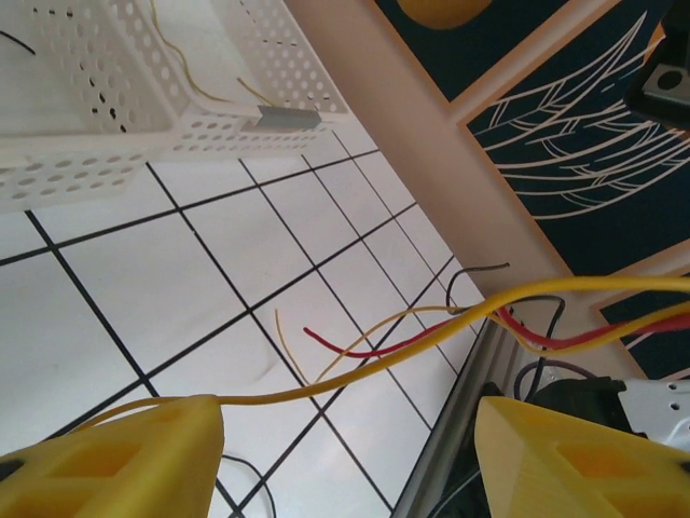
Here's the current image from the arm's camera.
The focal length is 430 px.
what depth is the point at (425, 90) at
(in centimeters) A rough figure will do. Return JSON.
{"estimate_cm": 66}

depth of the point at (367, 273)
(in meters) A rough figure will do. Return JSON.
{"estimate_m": 0.48}

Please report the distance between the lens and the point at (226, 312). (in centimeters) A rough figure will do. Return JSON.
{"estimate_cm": 33}

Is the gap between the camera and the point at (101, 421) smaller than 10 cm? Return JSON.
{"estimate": false}

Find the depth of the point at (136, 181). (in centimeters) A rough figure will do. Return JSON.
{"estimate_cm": 33}

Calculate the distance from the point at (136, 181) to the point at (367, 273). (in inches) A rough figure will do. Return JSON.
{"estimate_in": 10}

